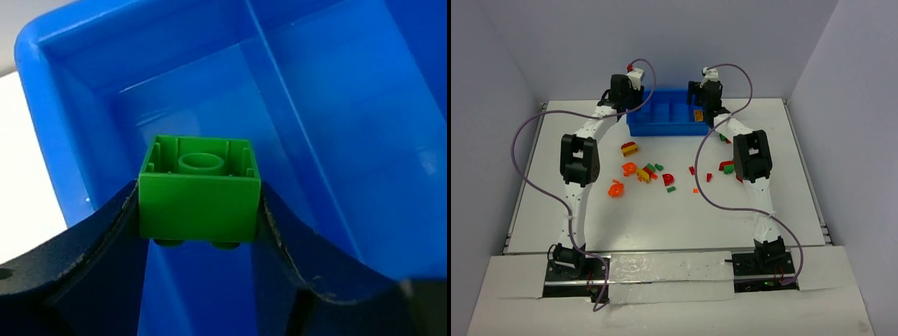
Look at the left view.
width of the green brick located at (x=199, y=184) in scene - 0.03 m.
